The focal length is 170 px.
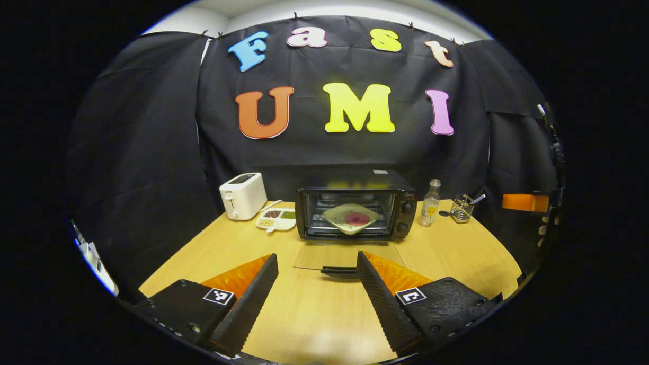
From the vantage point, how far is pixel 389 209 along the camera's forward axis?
0.448 m

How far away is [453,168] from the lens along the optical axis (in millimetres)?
744

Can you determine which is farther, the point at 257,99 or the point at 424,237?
the point at 257,99

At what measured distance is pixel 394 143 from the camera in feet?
2.454

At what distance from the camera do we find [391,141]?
74.9cm

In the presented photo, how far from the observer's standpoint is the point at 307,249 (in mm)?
445

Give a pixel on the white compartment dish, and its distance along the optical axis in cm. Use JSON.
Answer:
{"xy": [276, 219], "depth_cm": 57.3}

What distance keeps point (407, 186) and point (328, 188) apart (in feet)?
0.686

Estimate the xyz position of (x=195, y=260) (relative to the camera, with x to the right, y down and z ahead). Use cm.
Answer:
(-37.8, 26.2, 33.6)

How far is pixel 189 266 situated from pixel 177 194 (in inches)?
18.65

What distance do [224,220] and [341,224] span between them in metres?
0.462

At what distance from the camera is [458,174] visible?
0.751 m

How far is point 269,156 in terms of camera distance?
2.525 feet

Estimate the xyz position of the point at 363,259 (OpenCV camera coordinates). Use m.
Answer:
(0.034, 0.076, 0.131)

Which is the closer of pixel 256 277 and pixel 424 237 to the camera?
pixel 256 277

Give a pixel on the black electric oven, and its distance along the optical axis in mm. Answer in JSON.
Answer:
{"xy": [353, 210], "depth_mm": 534}

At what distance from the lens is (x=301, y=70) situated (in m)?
0.668

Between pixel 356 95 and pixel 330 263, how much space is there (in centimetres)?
80.1

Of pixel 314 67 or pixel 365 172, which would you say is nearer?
pixel 365 172
